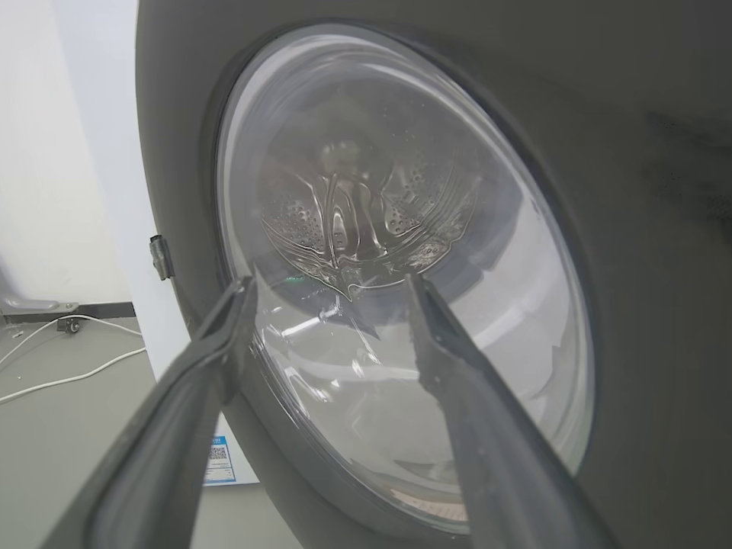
farther from lens, the surface at x=1, y=259 or the surface at x=43, y=93: the surface at x=1, y=259
shallower of the surface at x=5, y=198 and the surface at x=81, y=288: the surface at x=5, y=198
depth of the surface at x=48, y=337: 989 millimetres
d(the surface at x=29, y=343, the surface at x=81, y=288): 201 millimetres
distance from camera to the surface at x=35, y=228: 917 millimetres
